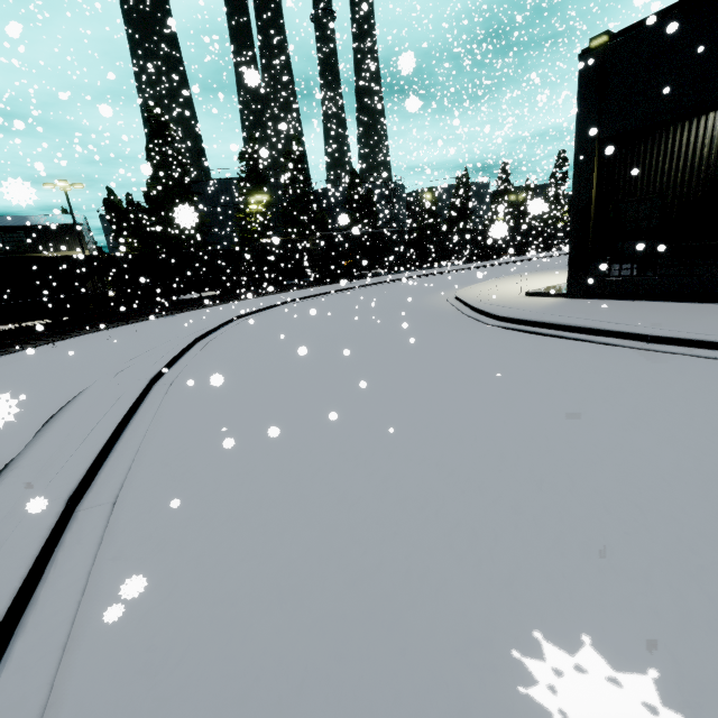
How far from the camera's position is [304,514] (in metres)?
3.81

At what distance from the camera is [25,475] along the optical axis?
4609mm

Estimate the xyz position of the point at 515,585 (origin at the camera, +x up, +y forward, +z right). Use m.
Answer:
(-1.76, 2.79, 1.22)

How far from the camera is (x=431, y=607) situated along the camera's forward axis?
267 centimetres

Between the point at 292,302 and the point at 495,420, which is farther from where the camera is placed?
the point at 292,302

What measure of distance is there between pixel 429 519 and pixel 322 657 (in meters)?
1.52

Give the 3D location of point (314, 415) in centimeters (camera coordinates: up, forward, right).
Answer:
(-98, 623, -77)

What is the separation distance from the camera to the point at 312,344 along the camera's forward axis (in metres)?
11.6

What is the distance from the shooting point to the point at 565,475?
13.1ft

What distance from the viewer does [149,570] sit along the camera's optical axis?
329 centimetres

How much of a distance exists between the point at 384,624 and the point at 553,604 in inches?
48.7

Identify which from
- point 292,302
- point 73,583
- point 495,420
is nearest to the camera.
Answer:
point 73,583

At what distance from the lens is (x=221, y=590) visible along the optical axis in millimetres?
3002

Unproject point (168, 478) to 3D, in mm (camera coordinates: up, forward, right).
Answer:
(-1582, 4754, -2518)

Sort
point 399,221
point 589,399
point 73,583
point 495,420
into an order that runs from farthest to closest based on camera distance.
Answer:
point 399,221
point 589,399
point 495,420
point 73,583

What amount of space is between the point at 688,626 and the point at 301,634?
2.61 meters

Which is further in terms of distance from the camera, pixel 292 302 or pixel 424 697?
pixel 292 302

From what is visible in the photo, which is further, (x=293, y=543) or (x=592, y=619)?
(x=293, y=543)

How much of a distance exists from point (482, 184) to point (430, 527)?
78122 millimetres

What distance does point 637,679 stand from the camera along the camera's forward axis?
0.25 meters

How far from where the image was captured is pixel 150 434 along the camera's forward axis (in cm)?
614

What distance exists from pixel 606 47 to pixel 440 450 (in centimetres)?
1410

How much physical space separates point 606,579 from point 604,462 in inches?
68.6
